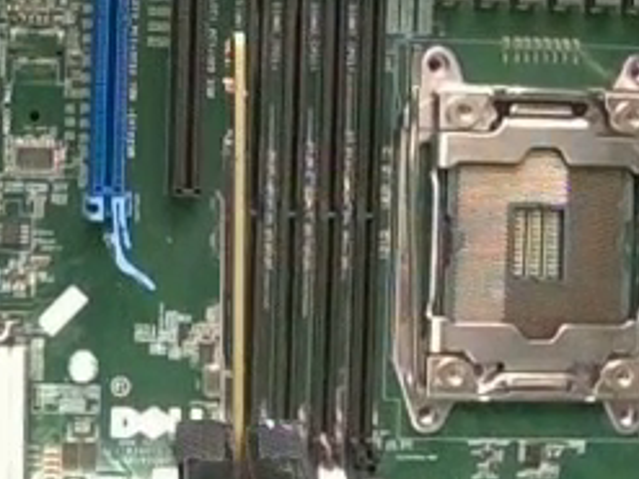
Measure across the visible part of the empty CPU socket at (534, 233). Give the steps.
Actual size ≈ 8.3 cm
Edges: (532, 398), (536, 88)
Size in pixels = √((536 − 532)² + (398 − 88)²) = 310 px
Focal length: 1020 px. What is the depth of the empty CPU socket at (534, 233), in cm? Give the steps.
Depth = focal length × actual size ÷ size in pixels = 1020 × 8.3 ÷ 310 = 27.3 cm
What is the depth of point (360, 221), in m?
0.270
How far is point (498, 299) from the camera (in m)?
0.272
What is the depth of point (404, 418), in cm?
27.4
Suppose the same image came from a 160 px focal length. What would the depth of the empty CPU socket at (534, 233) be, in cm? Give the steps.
Depth = focal length × actual size ÷ size in pixels = 160 × 8.3 ÷ 310 = 4.3 cm
